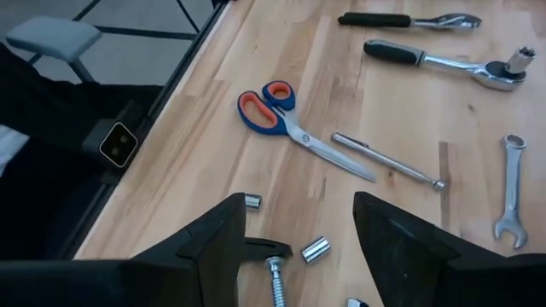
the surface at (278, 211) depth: 12 inches.
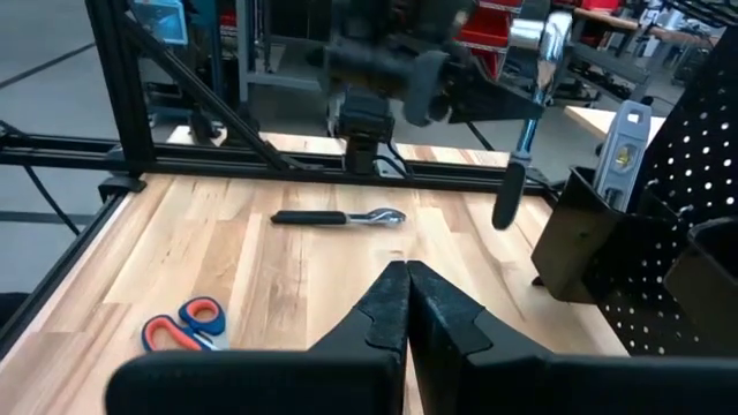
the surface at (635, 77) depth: 128 inches.
